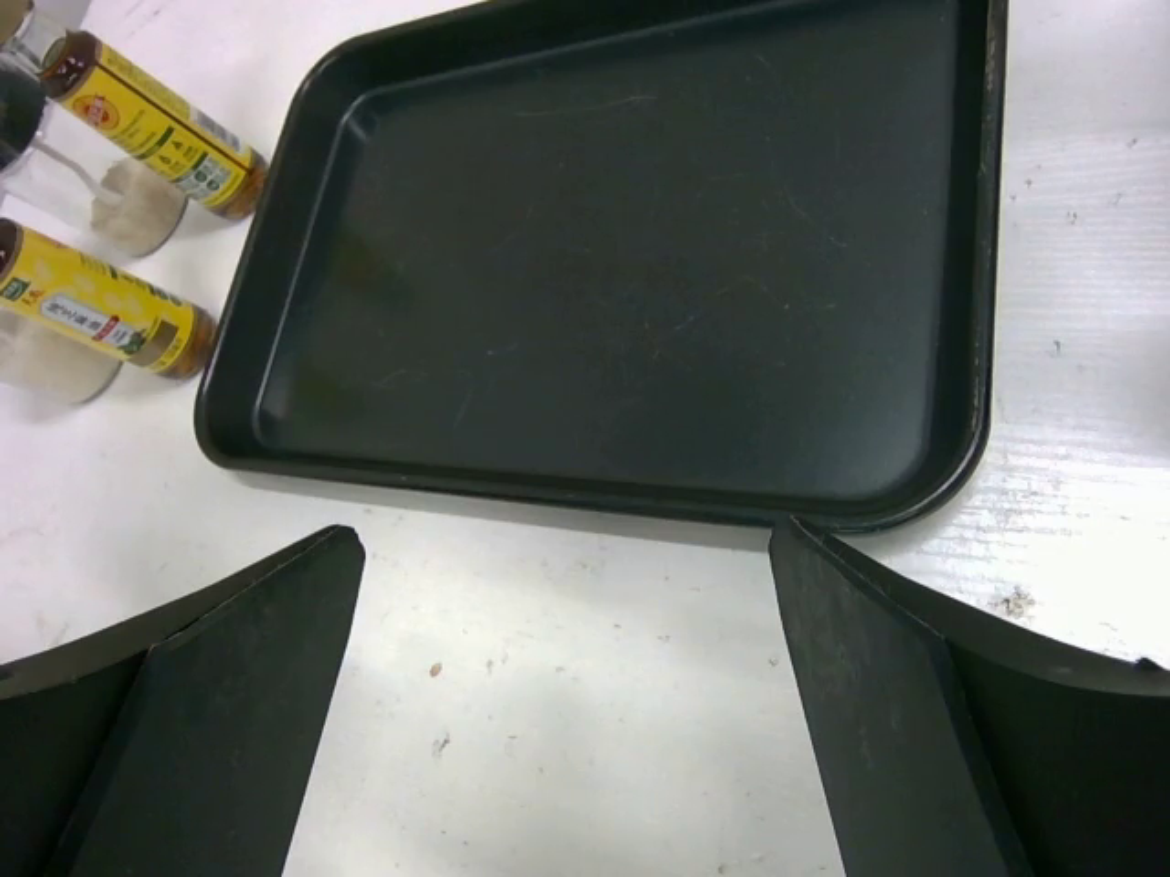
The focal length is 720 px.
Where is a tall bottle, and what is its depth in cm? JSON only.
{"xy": [83, 73], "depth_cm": 33.2}
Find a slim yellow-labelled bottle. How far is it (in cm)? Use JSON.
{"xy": [55, 284], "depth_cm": 32.6}
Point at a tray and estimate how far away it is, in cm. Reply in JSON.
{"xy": [651, 256], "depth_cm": 29.0}
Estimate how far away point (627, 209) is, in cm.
30.2
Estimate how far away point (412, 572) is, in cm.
29.6
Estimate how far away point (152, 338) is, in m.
0.369
